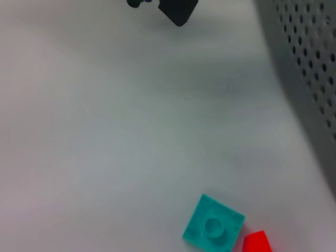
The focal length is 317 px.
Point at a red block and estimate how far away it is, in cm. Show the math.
Position in the image: (256, 243)
Edges: (243, 241), (268, 241)
Apparent size = 268 - 243 = 25 px
True size: about 1.7 cm
Distance from the camera = focal length * true size / apparent size = 317 * 1.7 / 25 = 21.6 cm
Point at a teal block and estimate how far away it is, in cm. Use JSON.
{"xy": [214, 229], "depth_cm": 21.5}
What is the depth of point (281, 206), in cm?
22.9
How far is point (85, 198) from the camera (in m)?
0.223
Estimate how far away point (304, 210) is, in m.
0.229
